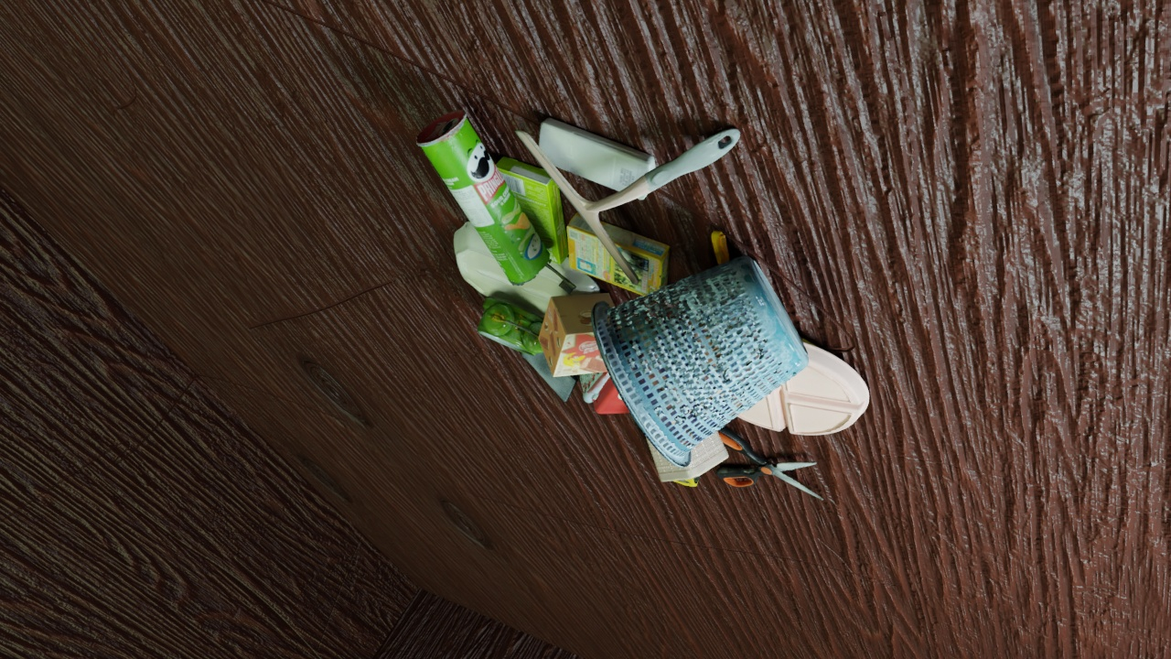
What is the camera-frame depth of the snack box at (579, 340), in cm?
121.9
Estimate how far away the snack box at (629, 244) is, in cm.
112.5
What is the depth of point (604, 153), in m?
0.994
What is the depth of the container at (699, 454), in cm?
132.0
